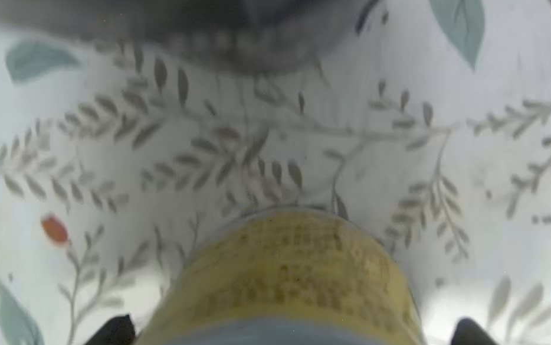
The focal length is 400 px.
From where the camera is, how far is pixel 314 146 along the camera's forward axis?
116 mm

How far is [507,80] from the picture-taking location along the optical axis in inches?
4.24

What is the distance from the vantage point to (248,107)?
0.116m

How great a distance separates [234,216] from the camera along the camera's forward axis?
0.401 ft

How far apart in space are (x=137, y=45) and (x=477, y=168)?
4.12 inches

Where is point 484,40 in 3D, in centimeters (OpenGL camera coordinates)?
(5.9, 3.5, -10.6)

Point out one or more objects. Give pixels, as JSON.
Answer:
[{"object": "yellow can", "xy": [286, 278]}]

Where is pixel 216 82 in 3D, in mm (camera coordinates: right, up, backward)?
(-17, 25, -115)

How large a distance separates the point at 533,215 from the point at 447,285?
3.1 cm

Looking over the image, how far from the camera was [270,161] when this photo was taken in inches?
4.65

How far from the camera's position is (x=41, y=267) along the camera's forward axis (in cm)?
13.0

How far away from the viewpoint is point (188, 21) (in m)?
0.113

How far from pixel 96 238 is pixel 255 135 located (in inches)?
2.24

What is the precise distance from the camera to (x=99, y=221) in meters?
0.126

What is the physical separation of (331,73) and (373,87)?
13mm
